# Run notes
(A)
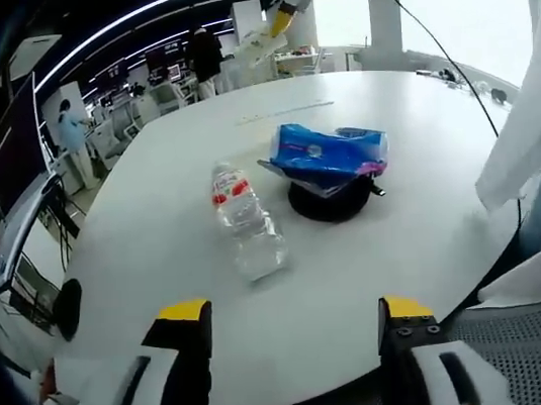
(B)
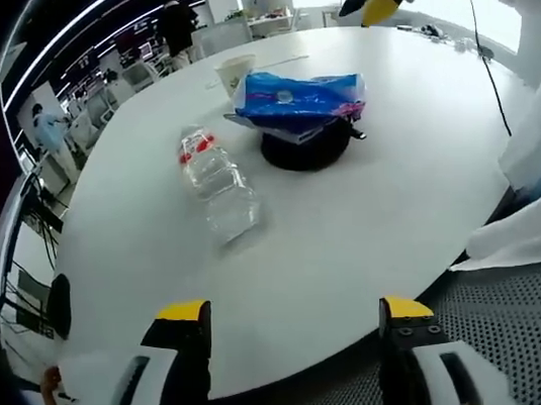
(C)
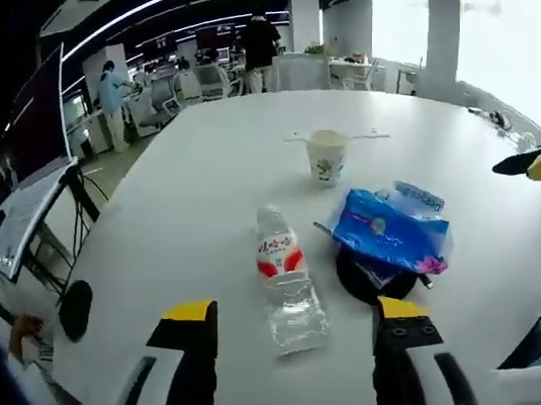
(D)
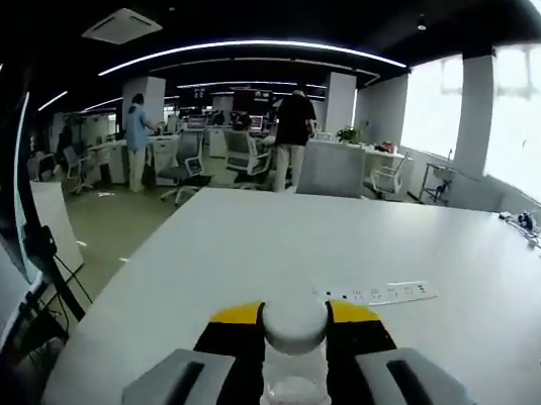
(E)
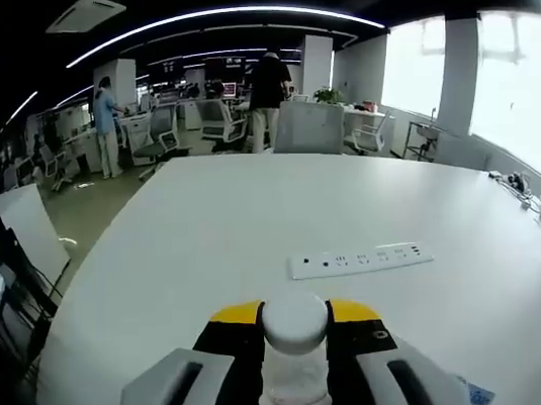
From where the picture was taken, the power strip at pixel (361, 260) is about 344 millimetres away.
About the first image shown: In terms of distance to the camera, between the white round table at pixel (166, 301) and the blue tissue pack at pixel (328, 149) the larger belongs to the blue tissue pack.
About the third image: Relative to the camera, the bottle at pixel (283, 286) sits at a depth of 180 millimetres.
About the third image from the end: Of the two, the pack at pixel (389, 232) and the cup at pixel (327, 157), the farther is the cup.
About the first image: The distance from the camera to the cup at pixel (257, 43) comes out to 286 millimetres.
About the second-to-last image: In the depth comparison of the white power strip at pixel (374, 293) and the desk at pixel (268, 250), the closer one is the white power strip.
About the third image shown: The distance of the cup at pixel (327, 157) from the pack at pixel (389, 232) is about 158 millimetres.
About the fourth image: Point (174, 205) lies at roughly 2627 millimetres from the camera.
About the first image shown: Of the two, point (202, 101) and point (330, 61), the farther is point (330, 61).
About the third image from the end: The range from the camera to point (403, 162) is 404 millimetres.
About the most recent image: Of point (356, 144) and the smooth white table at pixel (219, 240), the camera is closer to the smooth white table at pixel (219, 240).
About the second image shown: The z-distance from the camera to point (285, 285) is 154 millimetres.
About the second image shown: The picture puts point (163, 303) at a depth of 166 millimetres.
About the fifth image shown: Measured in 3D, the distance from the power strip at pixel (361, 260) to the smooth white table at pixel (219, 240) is 267 millimetres.
